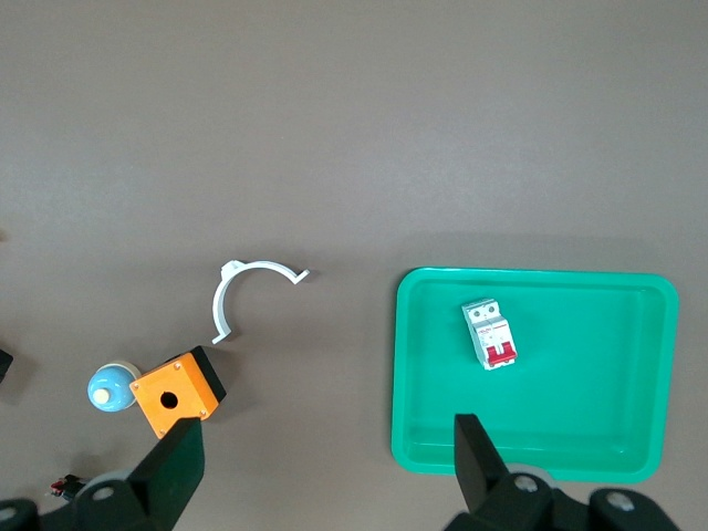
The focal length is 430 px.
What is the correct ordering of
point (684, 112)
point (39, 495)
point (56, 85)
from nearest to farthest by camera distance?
point (684, 112) < point (56, 85) < point (39, 495)

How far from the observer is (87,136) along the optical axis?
1.776ft

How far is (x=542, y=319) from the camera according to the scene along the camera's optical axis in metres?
0.538

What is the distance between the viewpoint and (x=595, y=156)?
20.09 inches

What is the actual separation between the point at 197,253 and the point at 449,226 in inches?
12.74

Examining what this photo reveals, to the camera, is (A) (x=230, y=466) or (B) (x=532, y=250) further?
(A) (x=230, y=466)

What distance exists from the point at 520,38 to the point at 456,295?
31.5 centimetres

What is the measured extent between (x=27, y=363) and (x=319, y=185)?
18.69 inches

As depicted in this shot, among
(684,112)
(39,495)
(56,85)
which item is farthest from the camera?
(39,495)

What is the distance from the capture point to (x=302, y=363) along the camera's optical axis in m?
0.564

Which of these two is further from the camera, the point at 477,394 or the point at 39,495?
the point at 39,495

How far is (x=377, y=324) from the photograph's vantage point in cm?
55.1

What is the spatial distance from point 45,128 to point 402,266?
1.602 feet

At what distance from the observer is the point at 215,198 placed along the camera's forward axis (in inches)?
21.35

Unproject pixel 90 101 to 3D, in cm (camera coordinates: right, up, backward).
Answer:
(-33.7, 21.0, -53.5)

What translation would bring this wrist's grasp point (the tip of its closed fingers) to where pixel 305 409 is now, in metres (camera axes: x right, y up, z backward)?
(-0.057, -0.131, -0.408)

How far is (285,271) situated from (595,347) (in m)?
0.403

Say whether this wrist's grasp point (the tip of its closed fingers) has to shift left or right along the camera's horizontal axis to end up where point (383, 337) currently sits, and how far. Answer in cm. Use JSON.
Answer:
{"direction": "right", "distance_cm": 4.5}

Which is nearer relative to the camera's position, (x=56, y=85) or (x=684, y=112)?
(x=684, y=112)

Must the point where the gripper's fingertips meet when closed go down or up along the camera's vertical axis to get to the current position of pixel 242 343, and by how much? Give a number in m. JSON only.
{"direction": "down", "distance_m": 0.041}

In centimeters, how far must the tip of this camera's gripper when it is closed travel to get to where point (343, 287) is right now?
38.5

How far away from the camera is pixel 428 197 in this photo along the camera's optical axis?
527mm

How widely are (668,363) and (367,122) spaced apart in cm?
46.8

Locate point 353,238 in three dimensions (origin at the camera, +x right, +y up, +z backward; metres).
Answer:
(-0.004, 0.036, -0.539)

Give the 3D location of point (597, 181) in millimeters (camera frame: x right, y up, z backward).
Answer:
(292, 103, -514)

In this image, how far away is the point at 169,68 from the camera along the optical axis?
1.721 ft

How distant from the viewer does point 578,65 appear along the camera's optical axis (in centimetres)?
49.9
